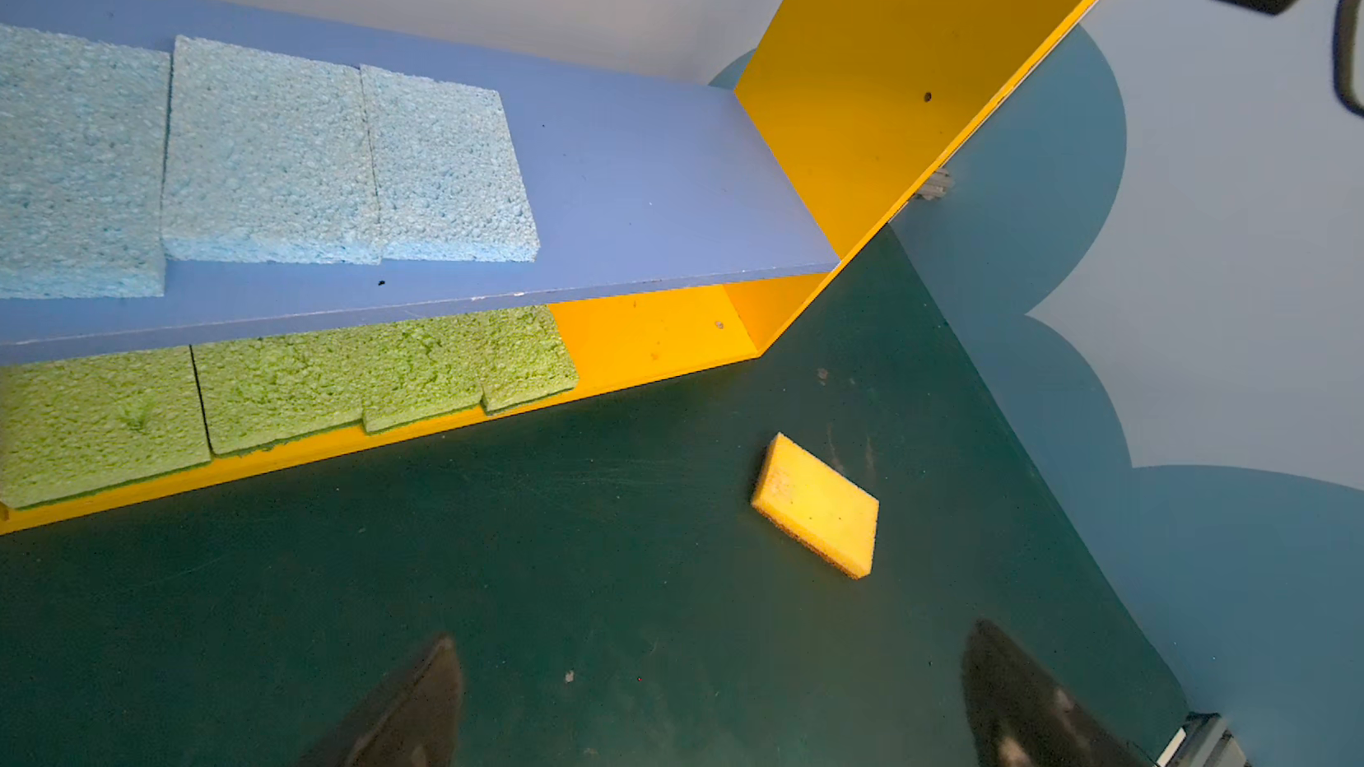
> Someone wants to drag the orange sponge at (806,495) to the newest sponge at (48,107). Do they drag it right or left in the picture?
Left.
> With the camera as the reference point, is the newest sponge at (48,107) farther or closer than the orange sponge at (806,495)?
Closer.
> In the photo, is the newest sponge at (48,107) further right or further left than the blue board at (663,200)?
Left.
> As seen in the frame, should the newest sponge at (48,107) be carried up or down to reach the orange sponge at (806,495)?
Down.
